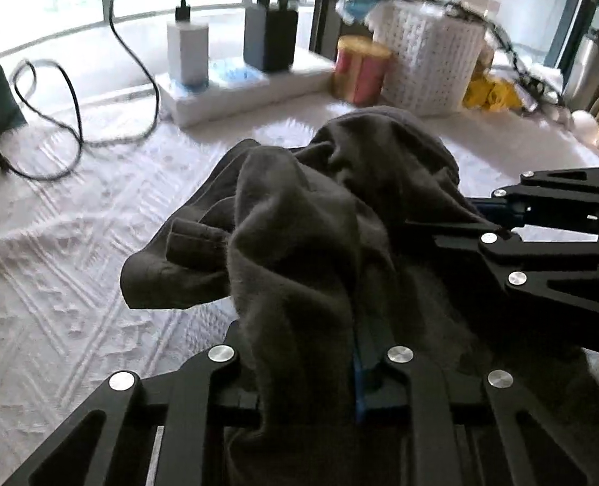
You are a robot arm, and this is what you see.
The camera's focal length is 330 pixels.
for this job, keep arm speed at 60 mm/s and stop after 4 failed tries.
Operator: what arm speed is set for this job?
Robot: 60 mm/s
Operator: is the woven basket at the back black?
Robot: no, it's white
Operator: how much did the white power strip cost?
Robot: i can't tell its price from the photo.
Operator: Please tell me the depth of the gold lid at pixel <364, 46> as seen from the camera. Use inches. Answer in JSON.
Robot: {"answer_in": 11.3}
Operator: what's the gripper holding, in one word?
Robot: cloth
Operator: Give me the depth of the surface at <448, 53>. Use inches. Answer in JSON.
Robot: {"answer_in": 10.4}
